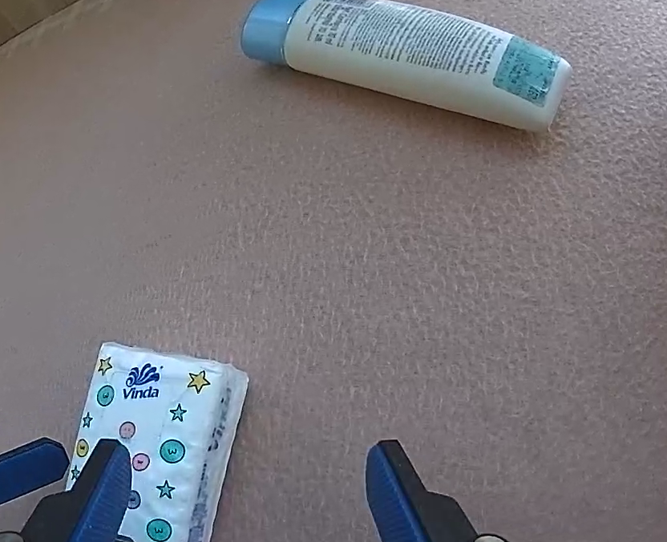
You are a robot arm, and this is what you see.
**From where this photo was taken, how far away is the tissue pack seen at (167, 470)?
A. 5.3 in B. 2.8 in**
A.

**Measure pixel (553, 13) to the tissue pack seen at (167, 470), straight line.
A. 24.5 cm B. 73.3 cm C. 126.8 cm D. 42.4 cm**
A.

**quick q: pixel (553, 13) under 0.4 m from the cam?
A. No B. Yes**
B.

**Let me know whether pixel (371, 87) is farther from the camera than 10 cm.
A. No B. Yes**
B.

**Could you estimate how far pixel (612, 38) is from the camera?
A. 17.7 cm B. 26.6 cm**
A.

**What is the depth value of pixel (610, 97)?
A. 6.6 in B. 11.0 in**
A.

